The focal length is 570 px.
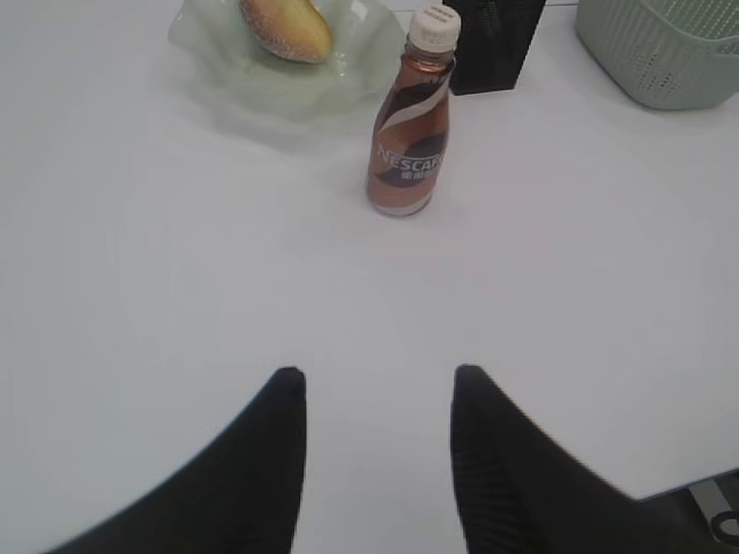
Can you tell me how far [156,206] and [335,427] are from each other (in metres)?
0.23

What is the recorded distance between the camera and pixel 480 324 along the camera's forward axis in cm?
41.9

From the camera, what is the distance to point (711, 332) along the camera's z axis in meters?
0.44

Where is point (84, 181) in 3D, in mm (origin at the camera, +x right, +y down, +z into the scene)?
(-230, -62, 461)

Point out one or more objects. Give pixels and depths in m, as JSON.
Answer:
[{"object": "coffee", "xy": [413, 117], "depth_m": 0.404}]

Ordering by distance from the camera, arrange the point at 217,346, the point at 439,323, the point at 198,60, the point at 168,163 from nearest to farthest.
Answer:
the point at 217,346
the point at 439,323
the point at 168,163
the point at 198,60

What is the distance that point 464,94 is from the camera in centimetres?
59.7

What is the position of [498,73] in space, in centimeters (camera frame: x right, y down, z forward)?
(13.2, -19.1, 59.0)

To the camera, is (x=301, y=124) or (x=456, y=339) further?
(x=301, y=124)

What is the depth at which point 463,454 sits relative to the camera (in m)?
0.11

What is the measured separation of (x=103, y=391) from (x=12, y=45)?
39.7cm

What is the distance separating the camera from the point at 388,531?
1.070 ft

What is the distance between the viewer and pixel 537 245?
18.67 inches

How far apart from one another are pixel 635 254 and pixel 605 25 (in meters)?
0.29

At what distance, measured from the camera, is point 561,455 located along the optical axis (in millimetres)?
84

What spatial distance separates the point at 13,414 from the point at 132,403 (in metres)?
0.07

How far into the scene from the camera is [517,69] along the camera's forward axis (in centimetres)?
59.4

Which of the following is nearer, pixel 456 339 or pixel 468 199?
pixel 456 339
